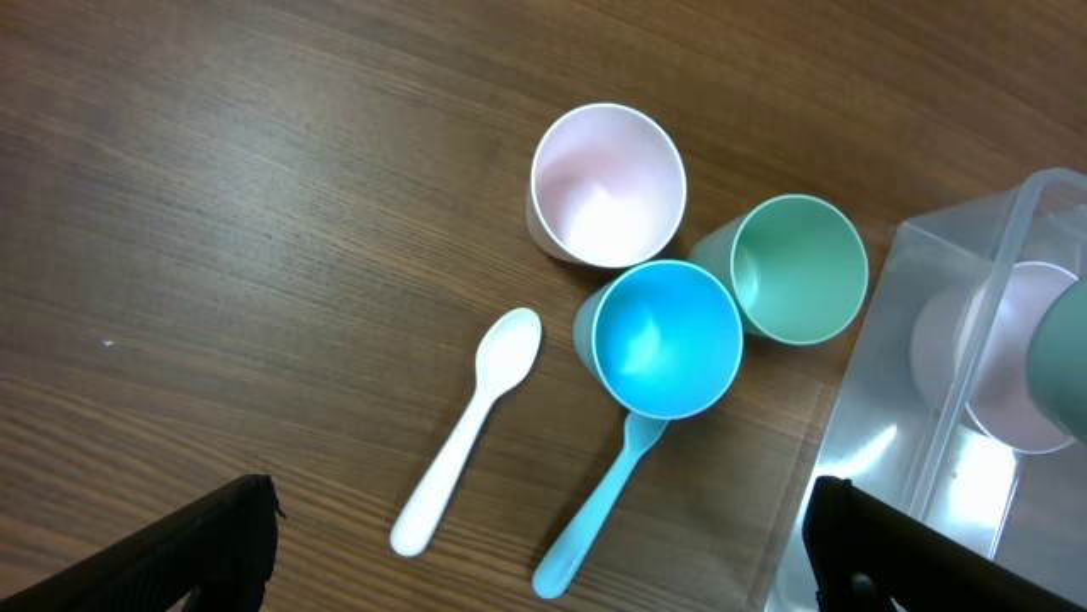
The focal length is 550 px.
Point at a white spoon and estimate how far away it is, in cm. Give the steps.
Pixel: (506, 351)
Opposite edges: (406, 555), (528, 310)
Size in the image = sqrt((528 - 406)^2 + (555 - 310)^2) = 274 px
True size ≈ 15.8 cm
Distance = focal length * true size / size in the image = 550 * 15.8 / 274 = 31.7 cm
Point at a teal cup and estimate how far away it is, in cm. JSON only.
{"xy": [787, 257], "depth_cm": 33.4}
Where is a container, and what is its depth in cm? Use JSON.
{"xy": [997, 495], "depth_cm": 39.2}
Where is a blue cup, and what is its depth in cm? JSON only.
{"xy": [658, 328], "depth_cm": 33.7}
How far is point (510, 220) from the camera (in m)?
0.336
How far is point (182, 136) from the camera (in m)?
0.305
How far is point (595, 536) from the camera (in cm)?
33.7
